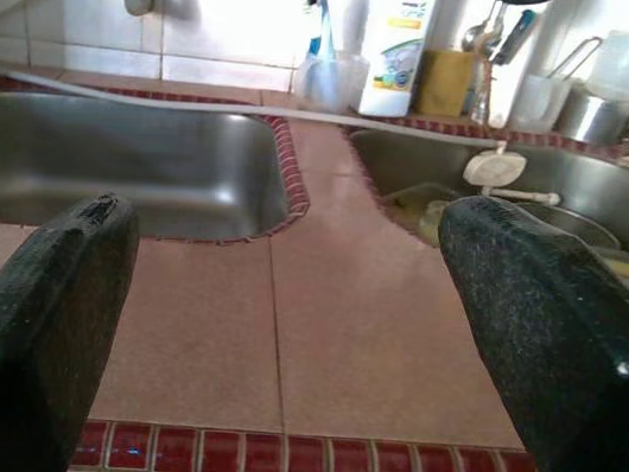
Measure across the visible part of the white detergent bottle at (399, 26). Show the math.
Physical size ~ 7.7 cm
Opposite edges: (369, 17), (427, 34)
Apparent size = sqrt((427 - 369)**2 + (34 - 17)**2) = 60 px
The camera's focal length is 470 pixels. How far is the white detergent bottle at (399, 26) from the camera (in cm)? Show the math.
Distance = focal length * physical size / apparent size = 470 * 7.7 / 60 = 60.3 cm
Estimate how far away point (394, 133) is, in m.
0.63
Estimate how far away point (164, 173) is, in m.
0.67
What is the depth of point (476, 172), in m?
0.67
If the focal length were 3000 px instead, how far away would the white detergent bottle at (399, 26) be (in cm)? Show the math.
Distance = focal length * physical size / apparent size = 3000 * 7.7 / 60 = 385.0 cm
